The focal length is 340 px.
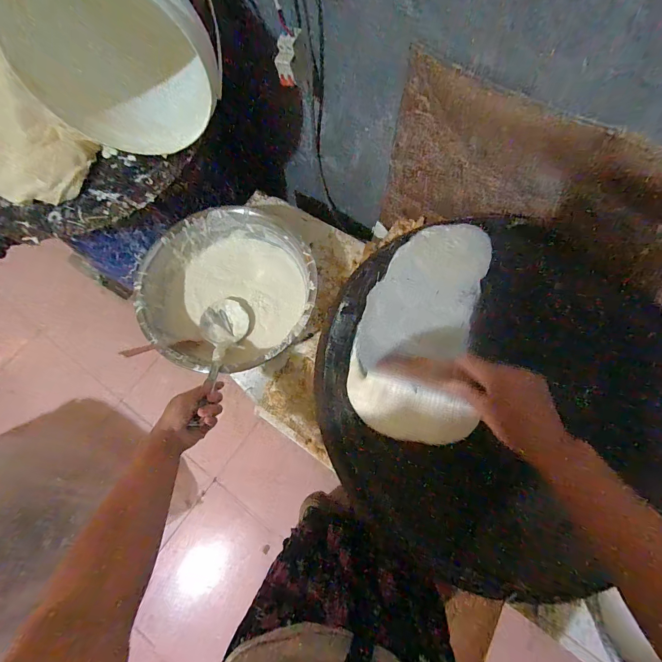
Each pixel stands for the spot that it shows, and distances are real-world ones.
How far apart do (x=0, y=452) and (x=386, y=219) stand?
5.190 ft

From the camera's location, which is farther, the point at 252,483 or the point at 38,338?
the point at 38,338

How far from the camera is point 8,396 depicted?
1.442 metres

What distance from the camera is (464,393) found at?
0.450 metres

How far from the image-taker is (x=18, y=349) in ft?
4.658

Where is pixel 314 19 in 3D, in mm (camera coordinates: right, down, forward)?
(-30, -557, 603)

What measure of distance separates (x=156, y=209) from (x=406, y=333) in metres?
0.616

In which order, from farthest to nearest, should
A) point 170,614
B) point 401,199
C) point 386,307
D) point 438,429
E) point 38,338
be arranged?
1. point 38,338
2. point 170,614
3. point 401,199
4. point 386,307
5. point 438,429

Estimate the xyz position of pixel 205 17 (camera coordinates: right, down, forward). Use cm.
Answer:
(-21.7, -54.1, 58.2)

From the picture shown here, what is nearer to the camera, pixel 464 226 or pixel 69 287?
pixel 464 226

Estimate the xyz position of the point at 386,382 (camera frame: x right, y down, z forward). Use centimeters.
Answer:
(7.7, 7.1, 46.6)

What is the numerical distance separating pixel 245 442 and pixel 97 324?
95.6 centimetres

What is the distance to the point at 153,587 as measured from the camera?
1107mm

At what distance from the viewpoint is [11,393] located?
1447 millimetres

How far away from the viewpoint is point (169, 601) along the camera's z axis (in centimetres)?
111.6

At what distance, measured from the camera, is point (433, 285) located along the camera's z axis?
53.3 centimetres

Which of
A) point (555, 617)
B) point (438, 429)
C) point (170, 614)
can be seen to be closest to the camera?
point (438, 429)

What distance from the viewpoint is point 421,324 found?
1.696 ft

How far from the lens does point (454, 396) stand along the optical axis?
0.453 meters

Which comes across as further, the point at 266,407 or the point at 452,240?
the point at 266,407

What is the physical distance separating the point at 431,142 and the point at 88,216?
2.373 feet

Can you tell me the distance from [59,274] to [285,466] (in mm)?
1238

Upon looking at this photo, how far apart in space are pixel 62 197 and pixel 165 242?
0.195m
